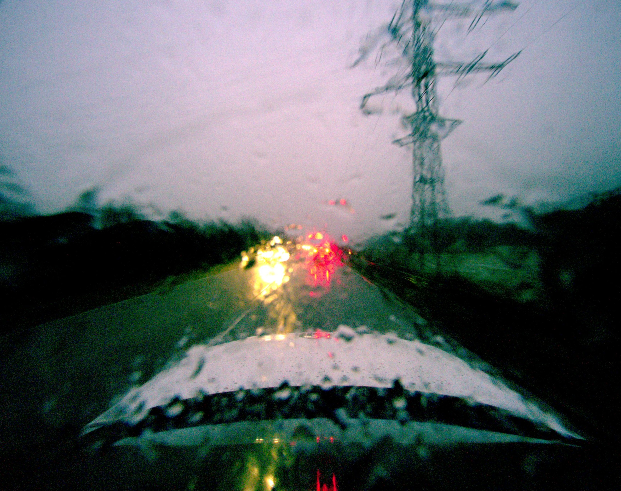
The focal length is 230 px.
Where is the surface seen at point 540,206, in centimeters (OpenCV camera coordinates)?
(456, -76, 470)

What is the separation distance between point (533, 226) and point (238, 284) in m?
9.26

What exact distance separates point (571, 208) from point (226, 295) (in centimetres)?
851

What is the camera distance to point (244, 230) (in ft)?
128

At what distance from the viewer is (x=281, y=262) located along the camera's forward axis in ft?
75.3

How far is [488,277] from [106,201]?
63.7ft

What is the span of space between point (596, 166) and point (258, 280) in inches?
391

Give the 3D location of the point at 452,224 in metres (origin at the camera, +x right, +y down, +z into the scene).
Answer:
(3.76, -0.54, 6.35)

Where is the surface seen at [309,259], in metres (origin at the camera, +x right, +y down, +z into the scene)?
(-0.47, 1.40, 21.85)

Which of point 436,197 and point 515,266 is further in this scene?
point 436,197

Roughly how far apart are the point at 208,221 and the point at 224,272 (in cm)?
1600

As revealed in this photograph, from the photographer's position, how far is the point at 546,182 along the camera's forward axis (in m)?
4.84

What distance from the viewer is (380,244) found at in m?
12.6

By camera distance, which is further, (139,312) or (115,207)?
(115,207)

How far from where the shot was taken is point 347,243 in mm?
27064

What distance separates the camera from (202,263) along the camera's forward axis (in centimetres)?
2040

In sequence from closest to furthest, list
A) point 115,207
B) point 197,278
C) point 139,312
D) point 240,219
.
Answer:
point 139,312, point 197,278, point 115,207, point 240,219

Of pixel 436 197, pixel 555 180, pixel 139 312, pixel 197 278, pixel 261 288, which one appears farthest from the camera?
pixel 436 197

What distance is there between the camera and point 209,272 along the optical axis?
13734 mm

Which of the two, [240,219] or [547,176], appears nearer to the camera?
[547,176]

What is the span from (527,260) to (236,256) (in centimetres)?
2837

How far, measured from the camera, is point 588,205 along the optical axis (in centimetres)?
445

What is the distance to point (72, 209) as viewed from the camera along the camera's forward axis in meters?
12.7
